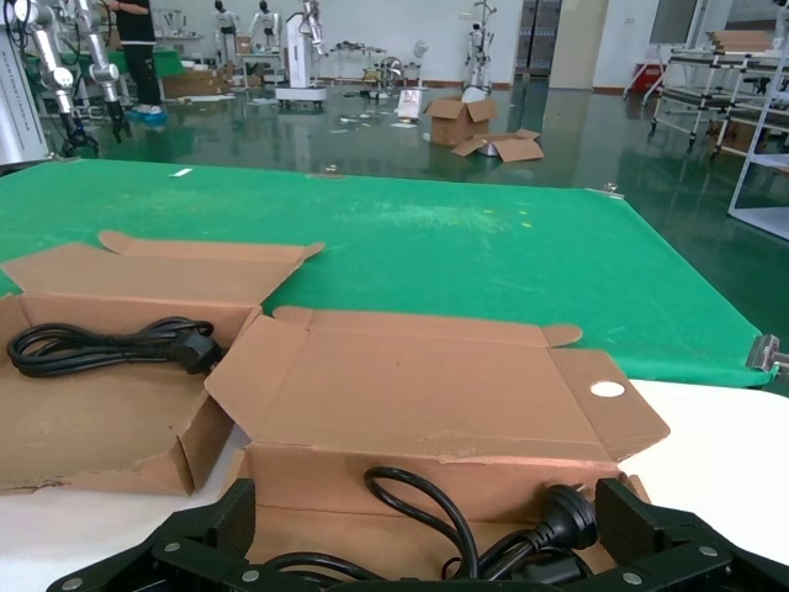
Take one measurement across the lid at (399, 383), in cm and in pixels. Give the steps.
Real size ≈ 31.5 cm
Opposite edges: (213, 372), (641, 399)
Size in pixels = √((641 − 213)² + (399 − 372)²) = 429 px
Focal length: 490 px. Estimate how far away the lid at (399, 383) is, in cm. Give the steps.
Depth = focal length × real size / size in pixels = 490 × 31.5 / 429 = 36.0 cm
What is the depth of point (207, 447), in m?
0.342
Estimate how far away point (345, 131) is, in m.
4.298
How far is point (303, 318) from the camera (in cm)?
48.3
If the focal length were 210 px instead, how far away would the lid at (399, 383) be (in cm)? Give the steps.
Depth = focal length × real size / size in pixels = 210 × 31.5 / 429 = 15.4 cm
